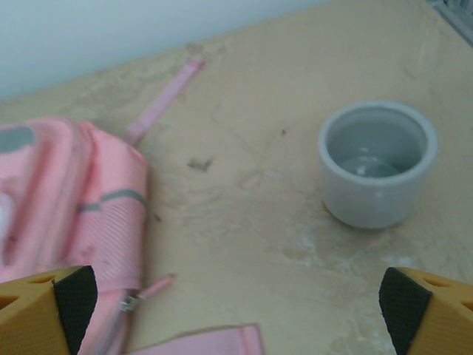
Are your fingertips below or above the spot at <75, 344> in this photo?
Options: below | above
above
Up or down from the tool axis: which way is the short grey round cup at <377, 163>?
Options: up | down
down
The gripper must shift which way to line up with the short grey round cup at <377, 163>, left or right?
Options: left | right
right
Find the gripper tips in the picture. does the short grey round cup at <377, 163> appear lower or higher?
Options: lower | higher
higher
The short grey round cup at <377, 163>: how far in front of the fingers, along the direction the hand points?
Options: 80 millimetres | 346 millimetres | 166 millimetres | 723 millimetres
166 millimetres
